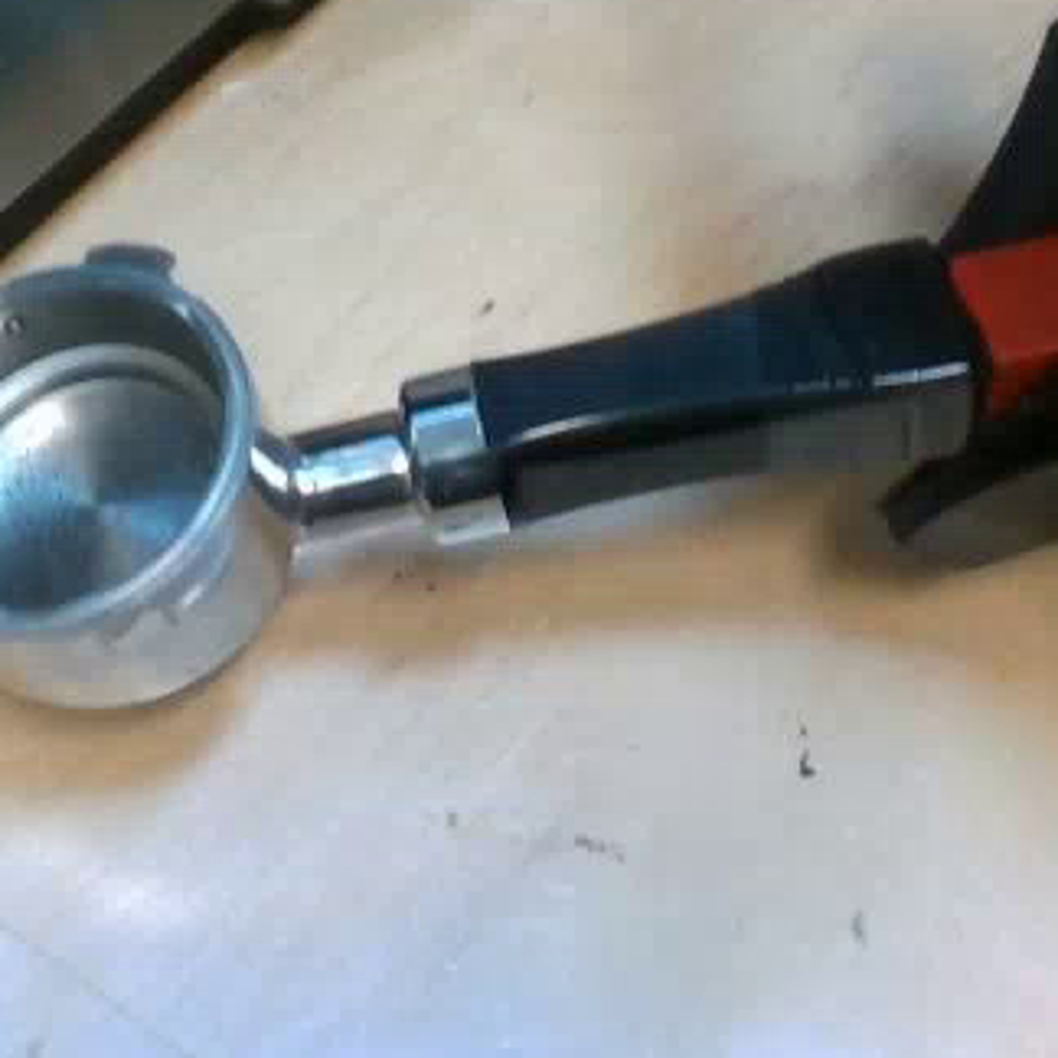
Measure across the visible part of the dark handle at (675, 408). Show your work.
Physical size ≈ 7.0 cm
Endpoints: (493, 454), (975, 334)
Size in the image = √((975 − 493)² + (454 − 334)²) = 497 px
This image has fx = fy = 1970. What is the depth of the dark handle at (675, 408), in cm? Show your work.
Depth = focal length × physical size / size in the image = 1970 × 7.0 / 497 = 27.7 cm
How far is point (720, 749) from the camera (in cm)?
32.4
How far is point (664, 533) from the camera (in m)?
0.350
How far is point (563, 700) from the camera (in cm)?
32.9
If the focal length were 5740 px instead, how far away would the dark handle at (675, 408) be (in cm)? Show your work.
Depth = focal length × physical size / size in the image = 5740 × 7.0 / 497 = 80.8 cm
